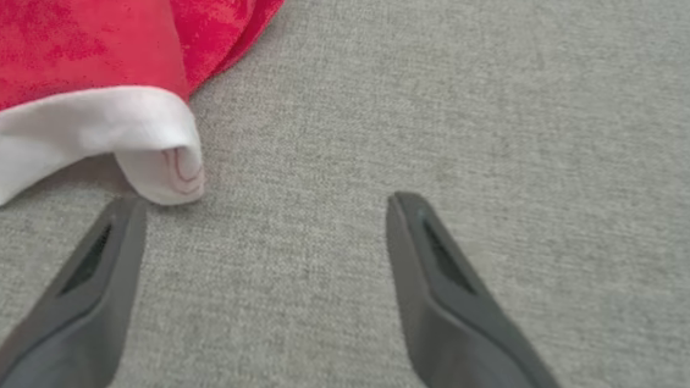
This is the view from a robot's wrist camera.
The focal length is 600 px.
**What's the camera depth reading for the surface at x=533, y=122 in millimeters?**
~174 millimetres.

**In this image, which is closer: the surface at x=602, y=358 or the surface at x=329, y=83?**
The surface at x=602, y=358.

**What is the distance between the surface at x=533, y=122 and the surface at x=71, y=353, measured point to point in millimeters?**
~139 millimetres.

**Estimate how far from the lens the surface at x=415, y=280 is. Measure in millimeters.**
~91 millimetres.

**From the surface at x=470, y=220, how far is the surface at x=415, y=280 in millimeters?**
~61 millimetres.

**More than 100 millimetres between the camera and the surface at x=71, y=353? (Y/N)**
N.

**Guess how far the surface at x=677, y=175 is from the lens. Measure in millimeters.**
~169 millimetres.

